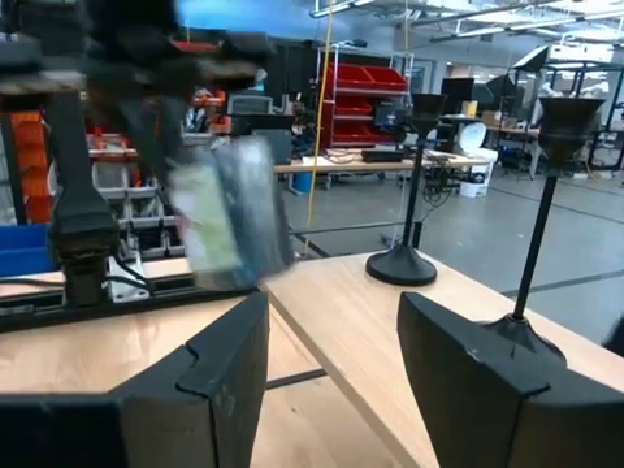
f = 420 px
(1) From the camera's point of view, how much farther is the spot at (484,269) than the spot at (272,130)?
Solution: around 719 millimeters
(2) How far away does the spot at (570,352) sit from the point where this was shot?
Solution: around 303 millimeters
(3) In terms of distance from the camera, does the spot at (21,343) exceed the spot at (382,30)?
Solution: no
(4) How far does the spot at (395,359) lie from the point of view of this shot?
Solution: around 283 millimeters
